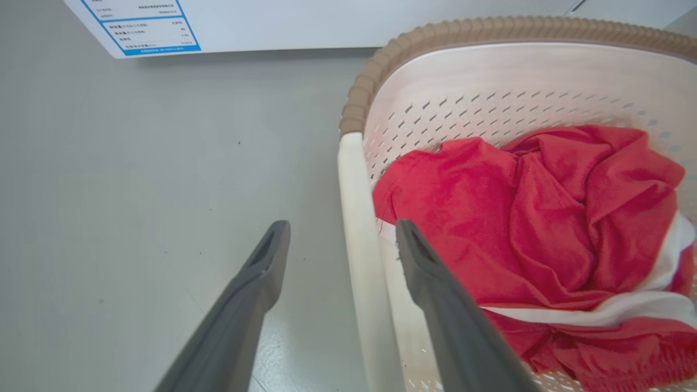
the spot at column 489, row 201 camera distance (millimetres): 217
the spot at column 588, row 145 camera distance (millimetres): 192
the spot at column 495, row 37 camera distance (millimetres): 147
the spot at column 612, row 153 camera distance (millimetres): 184
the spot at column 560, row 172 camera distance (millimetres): 194
